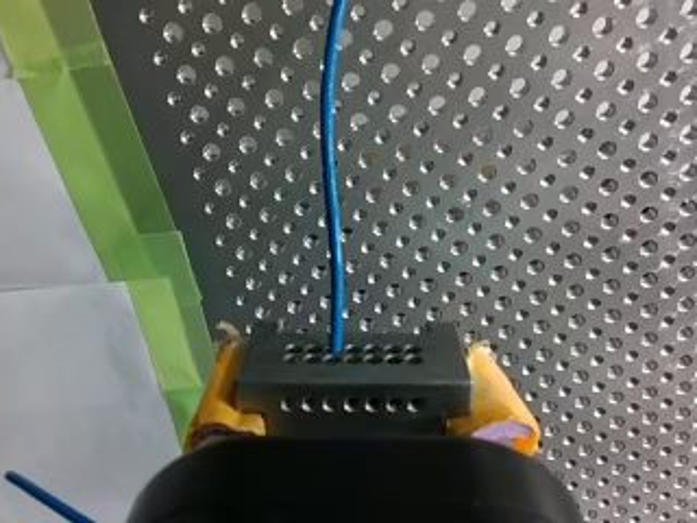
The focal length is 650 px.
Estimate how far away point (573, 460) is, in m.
0.440
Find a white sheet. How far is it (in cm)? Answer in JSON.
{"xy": [18, 382], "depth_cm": 43.5}
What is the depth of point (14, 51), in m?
0.327
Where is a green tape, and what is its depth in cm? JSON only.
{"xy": [49, 29], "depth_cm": 32.1}
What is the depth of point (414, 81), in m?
0.325
